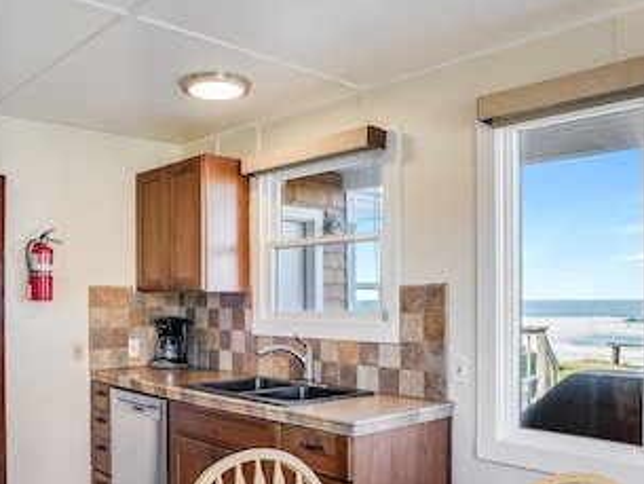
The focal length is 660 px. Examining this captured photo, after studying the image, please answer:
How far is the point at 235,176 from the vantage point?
3701 millimetres

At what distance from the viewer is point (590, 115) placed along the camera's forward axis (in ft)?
8.07

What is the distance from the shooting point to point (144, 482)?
10.8 feet

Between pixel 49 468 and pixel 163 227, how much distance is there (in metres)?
1.50

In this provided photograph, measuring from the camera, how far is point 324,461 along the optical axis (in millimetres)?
2400

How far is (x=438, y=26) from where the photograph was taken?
8.11 feet

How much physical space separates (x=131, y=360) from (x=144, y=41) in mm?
2157

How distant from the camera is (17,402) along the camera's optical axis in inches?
139

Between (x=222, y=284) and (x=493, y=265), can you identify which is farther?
(x=222, y=284)

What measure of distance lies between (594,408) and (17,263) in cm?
298

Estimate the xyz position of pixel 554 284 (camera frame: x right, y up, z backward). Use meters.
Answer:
(0.91, -0.17, -2.58)

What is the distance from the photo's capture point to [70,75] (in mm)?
2963

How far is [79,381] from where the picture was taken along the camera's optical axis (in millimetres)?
3800

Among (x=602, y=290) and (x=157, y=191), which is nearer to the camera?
(x=602, y=290)

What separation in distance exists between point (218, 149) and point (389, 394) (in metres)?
1.90

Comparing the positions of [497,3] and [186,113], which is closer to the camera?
[497,3]

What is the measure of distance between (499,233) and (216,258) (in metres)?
1.60

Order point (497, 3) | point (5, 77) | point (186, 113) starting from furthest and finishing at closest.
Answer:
point (186, 113)
point (5, 77)
point (497, 3)

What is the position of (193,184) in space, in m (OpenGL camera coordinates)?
(-0.69, 0.30, -3.61)

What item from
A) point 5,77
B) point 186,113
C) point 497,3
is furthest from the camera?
point 186,113

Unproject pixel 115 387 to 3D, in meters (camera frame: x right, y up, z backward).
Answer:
(-1.14, -0.81, -3.60)

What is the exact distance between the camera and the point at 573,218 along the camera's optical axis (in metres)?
2.54

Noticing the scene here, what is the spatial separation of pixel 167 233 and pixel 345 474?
198 centimetres
